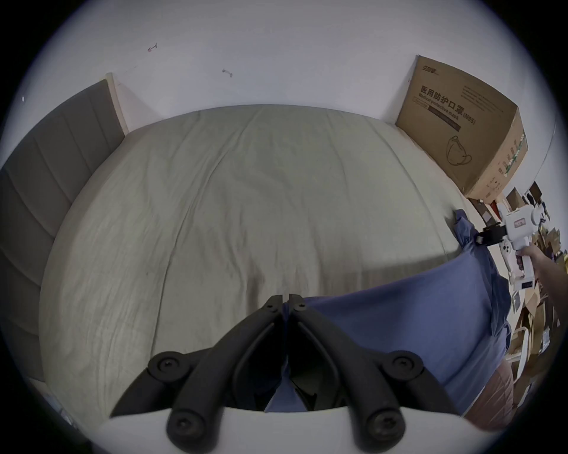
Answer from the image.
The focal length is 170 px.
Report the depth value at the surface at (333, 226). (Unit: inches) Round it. 10 in
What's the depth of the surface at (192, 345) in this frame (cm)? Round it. 14 cm
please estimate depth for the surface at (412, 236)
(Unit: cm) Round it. 26 cm
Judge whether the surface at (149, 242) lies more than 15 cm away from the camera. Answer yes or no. yes
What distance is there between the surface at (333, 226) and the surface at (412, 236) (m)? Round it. 0.17 m
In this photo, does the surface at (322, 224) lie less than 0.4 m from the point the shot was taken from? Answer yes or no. yes
